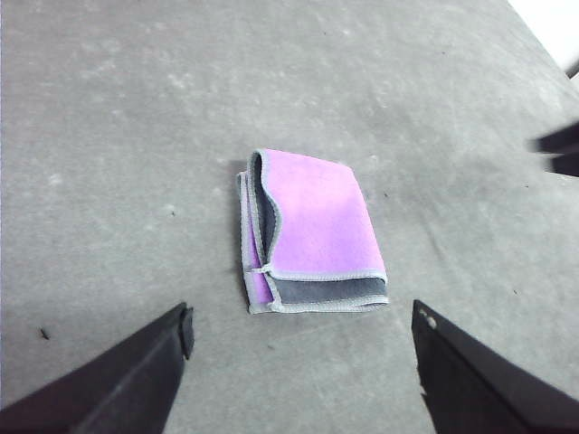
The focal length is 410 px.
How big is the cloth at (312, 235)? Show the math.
Physical size ~ 13.4 cm
Opposite edges: (308, 157), (316, 310)
Size in pixels = sqrt((316 - 308)**2 + (310 - 157)**2) = 153 px
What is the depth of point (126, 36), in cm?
38.0
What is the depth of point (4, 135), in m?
0.286
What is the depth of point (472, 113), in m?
0.592
